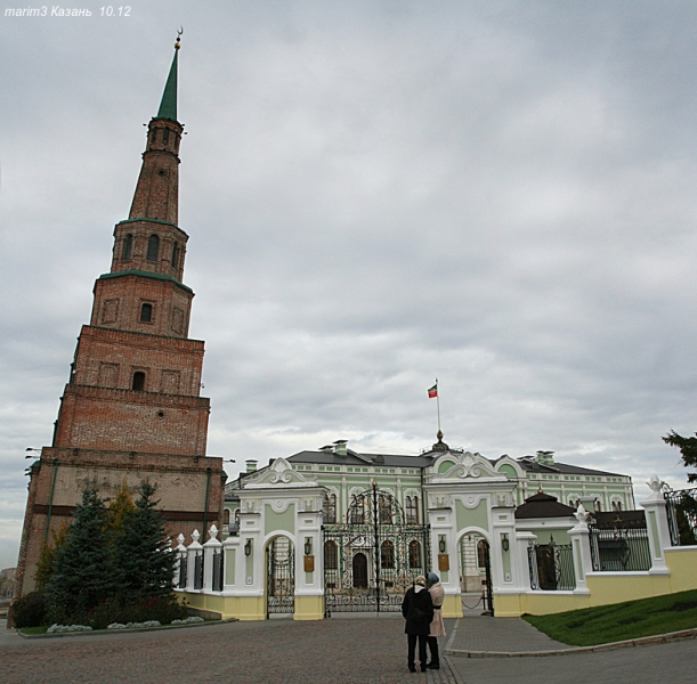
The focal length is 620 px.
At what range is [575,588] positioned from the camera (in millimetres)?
16750

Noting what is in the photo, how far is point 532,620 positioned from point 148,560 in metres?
12.6

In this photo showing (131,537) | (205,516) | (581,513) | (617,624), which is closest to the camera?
(617,624)

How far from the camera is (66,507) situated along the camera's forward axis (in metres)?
29.7

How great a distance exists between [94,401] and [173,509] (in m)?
6.95

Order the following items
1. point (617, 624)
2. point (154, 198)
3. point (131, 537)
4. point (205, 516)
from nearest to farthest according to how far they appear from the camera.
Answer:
point (617, 624) → point (131, 537) → point (205, 516) → point (154, 198)

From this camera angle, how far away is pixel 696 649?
783 centimetres

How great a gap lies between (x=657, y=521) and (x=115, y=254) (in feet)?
109

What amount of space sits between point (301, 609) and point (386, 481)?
2839 centimetres

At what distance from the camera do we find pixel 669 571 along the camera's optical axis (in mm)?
13320

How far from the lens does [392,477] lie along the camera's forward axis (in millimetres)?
47406

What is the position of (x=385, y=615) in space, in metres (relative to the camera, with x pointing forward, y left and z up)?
(20.61, -1.21, -9.02)

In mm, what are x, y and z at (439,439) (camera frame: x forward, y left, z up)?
(55656, -8138, -8698)

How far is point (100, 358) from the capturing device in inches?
1334

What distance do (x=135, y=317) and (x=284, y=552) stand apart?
50.9 ft

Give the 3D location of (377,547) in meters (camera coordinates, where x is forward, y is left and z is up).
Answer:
(21.27, -0.97, -7.02)

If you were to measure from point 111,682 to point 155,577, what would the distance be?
41.7ft

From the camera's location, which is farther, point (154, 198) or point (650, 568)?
point (154, 198)

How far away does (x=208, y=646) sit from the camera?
43.1 feet

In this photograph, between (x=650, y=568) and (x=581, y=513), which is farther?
(x=581, y=513)

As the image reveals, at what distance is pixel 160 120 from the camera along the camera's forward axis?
41.2m

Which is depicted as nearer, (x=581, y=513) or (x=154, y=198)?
(x=581, y=513)

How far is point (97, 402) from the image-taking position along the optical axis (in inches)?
1280
